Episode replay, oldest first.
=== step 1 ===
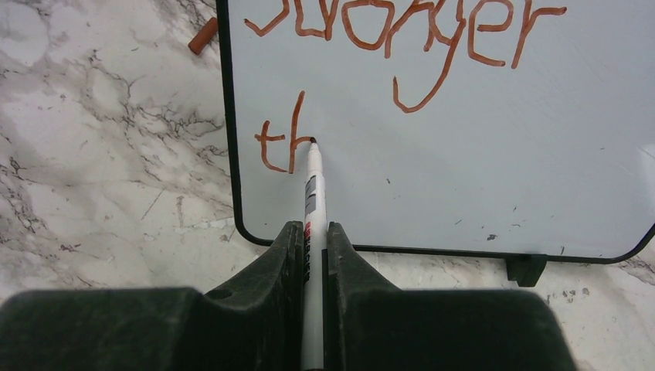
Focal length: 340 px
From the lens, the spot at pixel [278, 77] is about 18 centimeters away.
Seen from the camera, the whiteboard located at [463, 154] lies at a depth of 20 centimeters.
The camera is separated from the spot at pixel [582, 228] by 23 centimeters.
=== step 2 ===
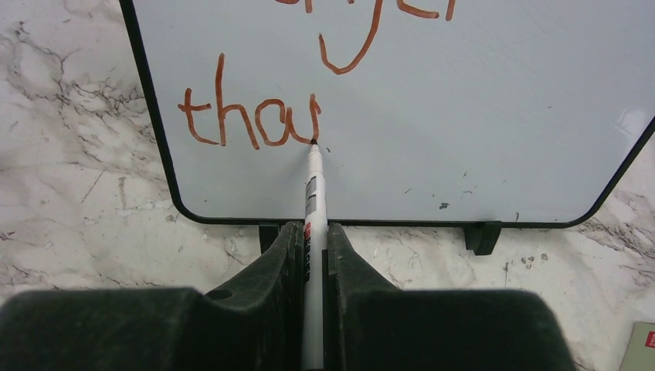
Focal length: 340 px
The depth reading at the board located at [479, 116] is 19 centimeters.
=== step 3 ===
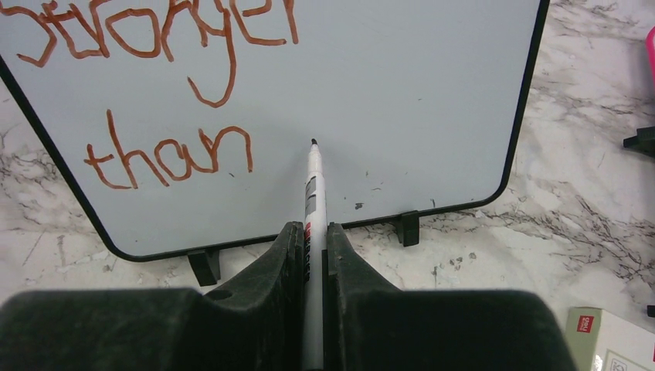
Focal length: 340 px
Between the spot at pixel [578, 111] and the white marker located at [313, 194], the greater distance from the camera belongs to the spot at pixel [578, 111].
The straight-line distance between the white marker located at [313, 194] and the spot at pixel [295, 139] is 7 centimeters.
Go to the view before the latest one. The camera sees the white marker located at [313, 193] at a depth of 16 centimeters.
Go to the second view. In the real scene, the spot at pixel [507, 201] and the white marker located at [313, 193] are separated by 15 centimeters, point to point.
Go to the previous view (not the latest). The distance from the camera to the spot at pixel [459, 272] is 26 centimeters.
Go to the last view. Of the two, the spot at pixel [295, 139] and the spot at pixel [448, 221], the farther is the spot at pixel [448, 221].
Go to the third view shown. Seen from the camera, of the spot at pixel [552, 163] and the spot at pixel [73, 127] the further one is the spot at pixel [552, 163].
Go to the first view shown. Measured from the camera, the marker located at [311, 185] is 17 centimeters away.
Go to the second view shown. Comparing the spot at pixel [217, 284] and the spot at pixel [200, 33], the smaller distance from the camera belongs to the spot at pixel [200, 33].
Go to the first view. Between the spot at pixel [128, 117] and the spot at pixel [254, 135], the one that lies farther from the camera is the spot at pixel [128, 117].
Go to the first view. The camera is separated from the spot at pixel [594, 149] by 20 centimeters.
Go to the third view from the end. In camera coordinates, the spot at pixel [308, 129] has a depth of 19 centimeters.
